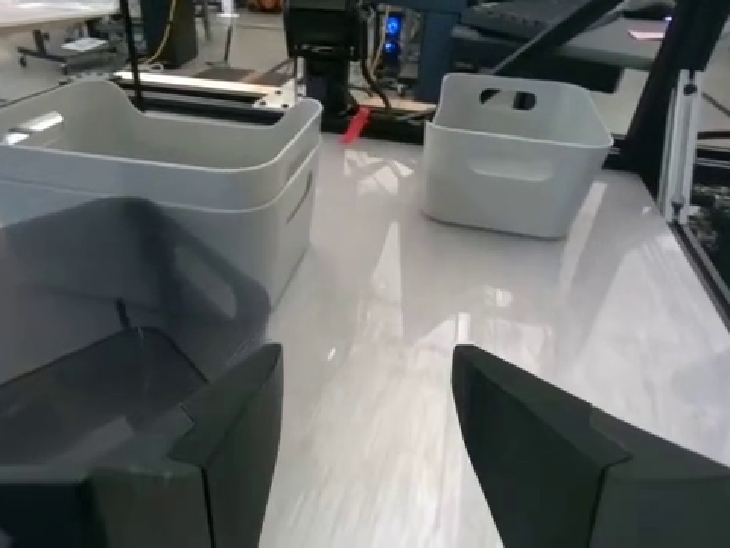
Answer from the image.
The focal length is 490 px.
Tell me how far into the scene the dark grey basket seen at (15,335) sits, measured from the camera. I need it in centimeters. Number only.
23.9
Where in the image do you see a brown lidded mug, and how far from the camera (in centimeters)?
No brown lidded mug in view
